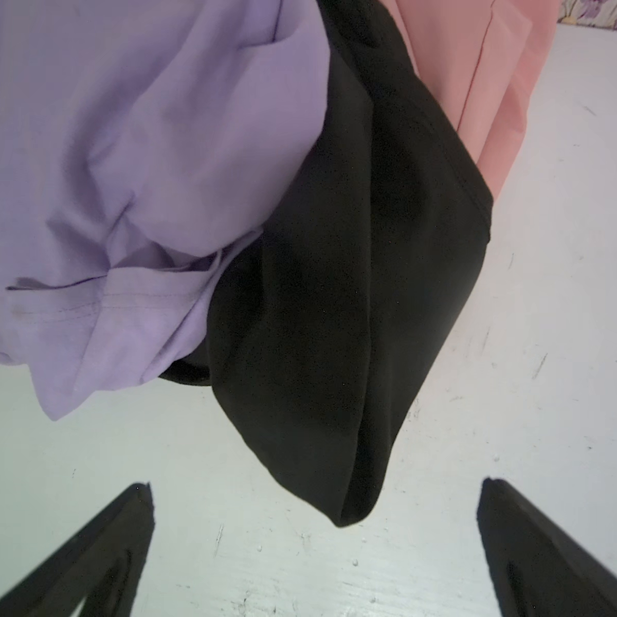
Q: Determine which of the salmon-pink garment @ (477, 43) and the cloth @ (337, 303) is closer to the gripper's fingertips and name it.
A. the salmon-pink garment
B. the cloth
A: B.
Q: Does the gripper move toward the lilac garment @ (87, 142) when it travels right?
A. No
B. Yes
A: A.
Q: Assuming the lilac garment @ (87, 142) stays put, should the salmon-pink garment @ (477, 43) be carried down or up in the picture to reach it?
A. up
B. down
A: B.
